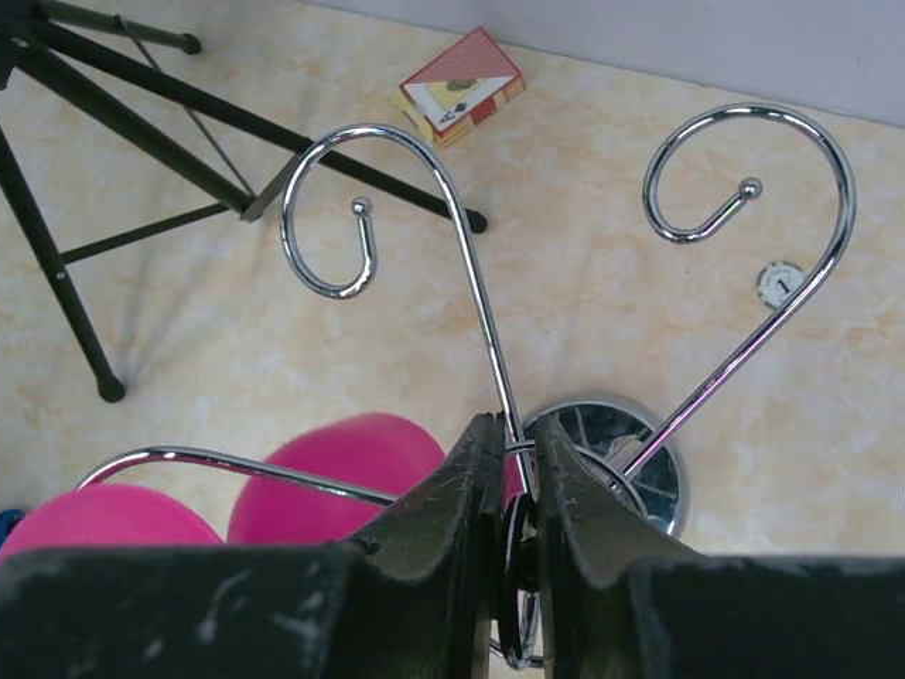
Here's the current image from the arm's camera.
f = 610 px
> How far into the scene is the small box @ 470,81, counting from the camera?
53 cm
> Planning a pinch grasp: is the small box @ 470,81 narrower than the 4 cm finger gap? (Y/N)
N
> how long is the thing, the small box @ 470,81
10 cm
